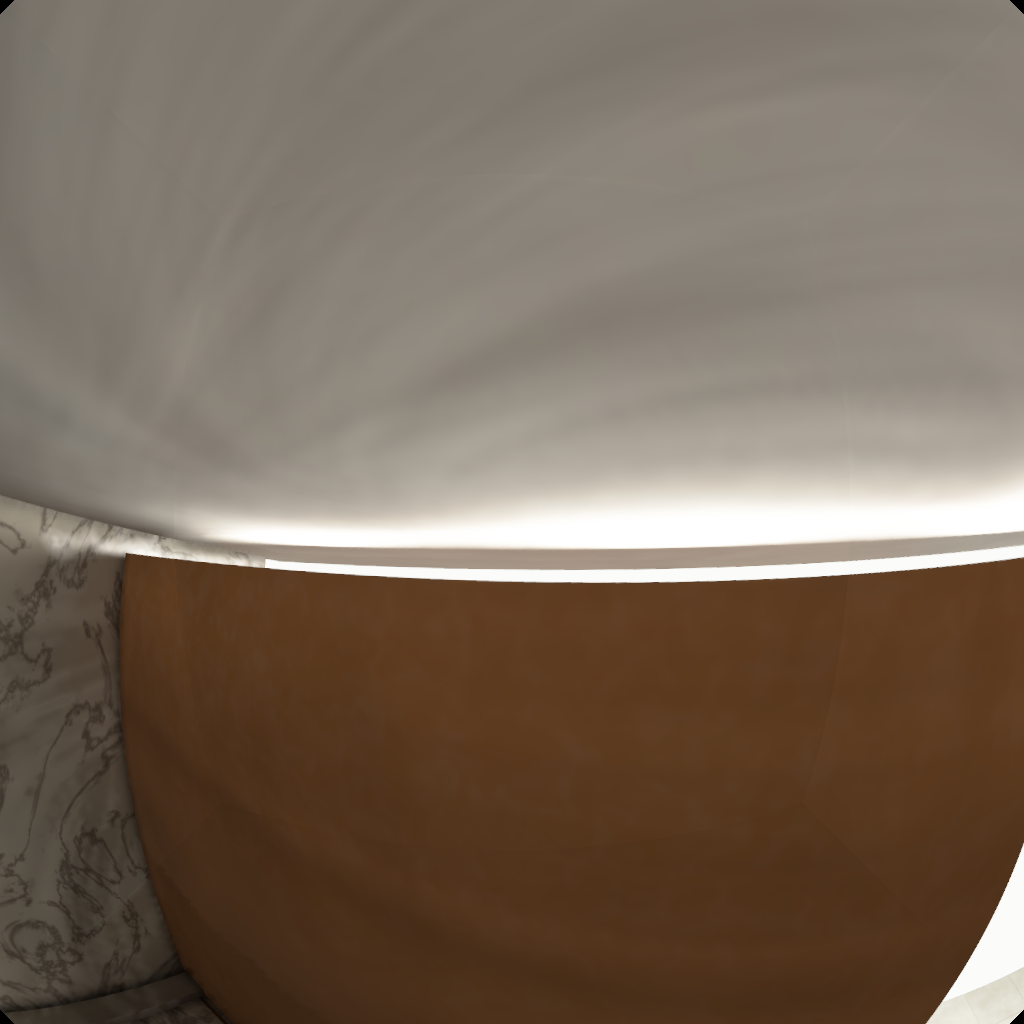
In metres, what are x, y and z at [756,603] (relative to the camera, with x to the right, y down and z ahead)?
(0.140, 0.052, 0.216)

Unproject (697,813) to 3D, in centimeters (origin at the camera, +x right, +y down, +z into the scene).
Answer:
(11.2, 18.2, 19.8)

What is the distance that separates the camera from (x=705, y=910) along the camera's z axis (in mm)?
173

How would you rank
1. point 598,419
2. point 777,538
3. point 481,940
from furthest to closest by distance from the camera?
point 777,538 → point 481,940 → point 598,419

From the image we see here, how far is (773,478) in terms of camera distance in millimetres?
197

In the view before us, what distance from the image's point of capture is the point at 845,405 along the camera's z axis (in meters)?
0.114

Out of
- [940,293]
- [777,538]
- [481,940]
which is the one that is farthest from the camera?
[777,538]

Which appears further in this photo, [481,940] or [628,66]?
[481,940]

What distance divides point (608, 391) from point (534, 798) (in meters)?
0.253

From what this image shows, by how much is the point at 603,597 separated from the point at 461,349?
187 millimetres

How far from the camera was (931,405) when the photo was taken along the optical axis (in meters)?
0.098

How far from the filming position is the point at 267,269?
0.241 feet

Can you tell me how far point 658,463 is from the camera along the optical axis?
19.0cm

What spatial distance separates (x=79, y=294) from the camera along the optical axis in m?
0.062

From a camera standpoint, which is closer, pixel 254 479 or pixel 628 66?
pixel 628 66

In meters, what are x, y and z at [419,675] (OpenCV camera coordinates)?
(-0.068, 0.119, 0.294)

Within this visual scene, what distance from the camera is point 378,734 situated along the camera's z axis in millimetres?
298

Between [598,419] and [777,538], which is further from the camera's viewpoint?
[777,538]

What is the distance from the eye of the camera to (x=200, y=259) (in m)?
0.066

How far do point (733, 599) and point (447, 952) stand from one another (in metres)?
0.375

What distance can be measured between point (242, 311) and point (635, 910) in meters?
0.367

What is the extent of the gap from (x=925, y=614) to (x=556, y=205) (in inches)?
11.17

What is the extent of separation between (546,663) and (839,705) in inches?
7.31
